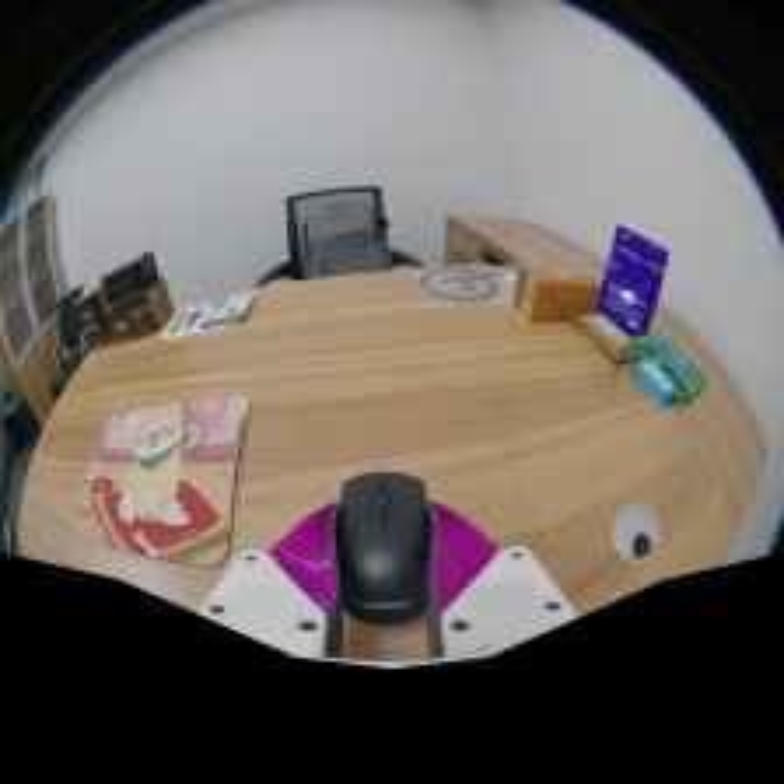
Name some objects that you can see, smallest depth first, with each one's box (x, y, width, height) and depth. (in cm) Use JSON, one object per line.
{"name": "cartoon dog mouse pad", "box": [77, 396, 171, 168], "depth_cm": 24.2}
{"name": "purple pouch bag", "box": [598, 228, 70, 108], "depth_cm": 39.5}
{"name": "brown snack packet", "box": [574, 312, 63, 52], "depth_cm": 39.8}
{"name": "brown cardboard box", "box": [514, 266, 88, 56], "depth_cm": 43.0}
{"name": "white green paper", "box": [161, 290, 98, 50], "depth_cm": 52.1}
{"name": "black office chair", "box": [256, 186, 168, 101], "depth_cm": 105.9}
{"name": "wooden cabinet", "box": [444, 217, 74, 49], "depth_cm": 110.8}

